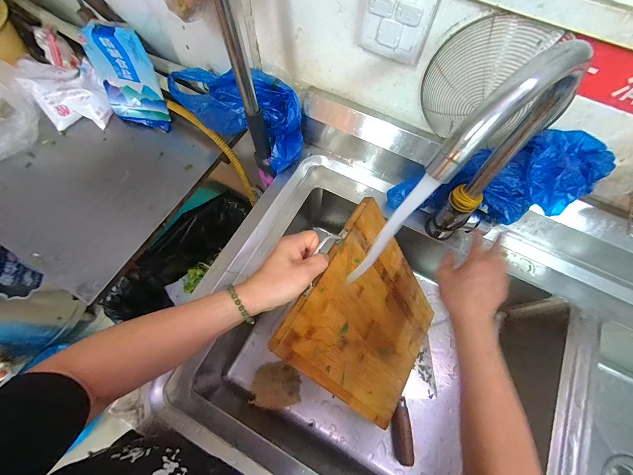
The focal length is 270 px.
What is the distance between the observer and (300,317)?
32.3cm

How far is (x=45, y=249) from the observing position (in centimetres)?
49.7

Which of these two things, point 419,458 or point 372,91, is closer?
point 372,91

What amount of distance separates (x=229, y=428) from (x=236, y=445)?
0.077 feet

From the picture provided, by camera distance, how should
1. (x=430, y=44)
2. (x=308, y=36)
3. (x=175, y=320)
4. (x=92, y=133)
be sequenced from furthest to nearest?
(x=92, y=133)
(x=308, y=36)
(x=430, y=44)
(x=175, y=320)

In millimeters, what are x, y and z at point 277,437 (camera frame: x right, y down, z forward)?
(-74, 380, 512)

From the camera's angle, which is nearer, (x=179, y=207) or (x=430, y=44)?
(x=430, y=44)

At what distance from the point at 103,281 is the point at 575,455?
0.786m

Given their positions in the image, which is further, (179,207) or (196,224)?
(196,224)

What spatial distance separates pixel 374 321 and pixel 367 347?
43 mm

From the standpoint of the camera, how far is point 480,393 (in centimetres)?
29.6

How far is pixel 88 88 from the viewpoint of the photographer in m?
0.549

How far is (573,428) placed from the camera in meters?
0.392

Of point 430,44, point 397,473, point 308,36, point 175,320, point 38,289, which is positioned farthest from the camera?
point 38,289

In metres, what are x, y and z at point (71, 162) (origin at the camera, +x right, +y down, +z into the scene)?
(-0.532, -0.164, 0.585)

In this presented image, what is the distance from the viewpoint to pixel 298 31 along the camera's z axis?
431 millimetres

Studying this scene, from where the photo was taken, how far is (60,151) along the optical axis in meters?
0.567

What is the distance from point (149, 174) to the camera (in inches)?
22.14

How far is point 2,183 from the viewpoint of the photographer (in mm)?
530

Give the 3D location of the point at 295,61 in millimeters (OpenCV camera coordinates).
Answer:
(-37, -313, 479)

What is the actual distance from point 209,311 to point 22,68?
65.3 cm

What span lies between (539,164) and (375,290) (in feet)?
0.919

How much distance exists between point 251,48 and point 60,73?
0.438m
